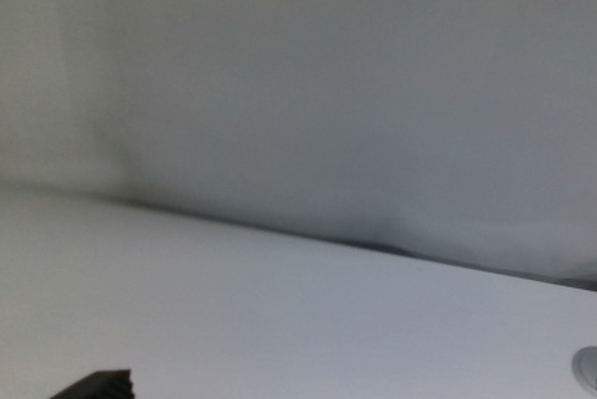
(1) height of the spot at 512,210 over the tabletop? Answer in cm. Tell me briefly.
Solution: Its height is 5.7 centimeters.
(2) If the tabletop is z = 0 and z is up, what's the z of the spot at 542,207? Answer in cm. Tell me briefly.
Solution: It's 6.6 centimeters up.
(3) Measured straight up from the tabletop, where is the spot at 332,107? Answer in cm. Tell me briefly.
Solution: Its height is 14.3 centimeters.
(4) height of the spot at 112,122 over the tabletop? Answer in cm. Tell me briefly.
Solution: It's 9.2 centimeters up.
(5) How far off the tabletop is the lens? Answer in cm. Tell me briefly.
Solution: It's 44.4 centimeters up.
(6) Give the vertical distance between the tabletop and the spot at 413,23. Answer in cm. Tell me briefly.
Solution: Its height is 23.2 centimeters.
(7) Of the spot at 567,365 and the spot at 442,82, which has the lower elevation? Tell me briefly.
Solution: The spot at 567,365 is lower.
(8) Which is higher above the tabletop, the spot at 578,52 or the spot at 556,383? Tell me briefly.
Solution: The spot at 578,52 is higher.
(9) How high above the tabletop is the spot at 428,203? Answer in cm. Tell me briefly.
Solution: It's 5.2 centimeters up.
